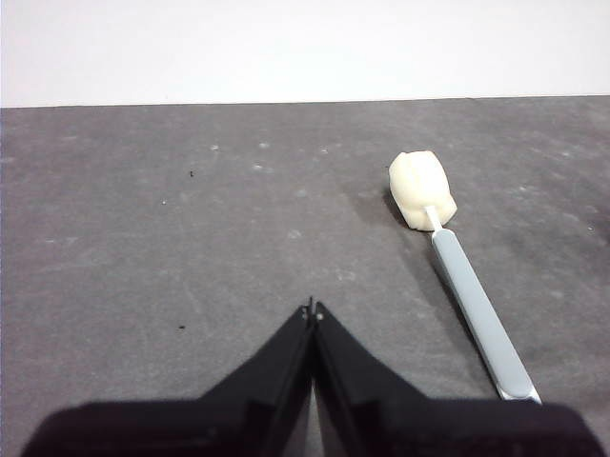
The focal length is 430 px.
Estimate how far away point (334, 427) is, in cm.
9.1
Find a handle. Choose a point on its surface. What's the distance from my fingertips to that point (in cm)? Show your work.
Where the fingertips would meet: at (311, 316), depth ≈ 13.3 cm
Handle: at (513, 383), depth ≈ 25.0 cm
Ahead = object depth - fingertip depth = 25.0 - 13.3 = 11.7 cm
Right of the fingertips ≈ 11.6 cm
Down from the fingertips ≈ 6.2 cm
Straight-line distance = √(ahead² + right² + down²) = √(11.7² + 11.6² + 6.2²) = 17.6 cm
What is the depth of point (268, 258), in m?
0.363
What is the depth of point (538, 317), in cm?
31.4
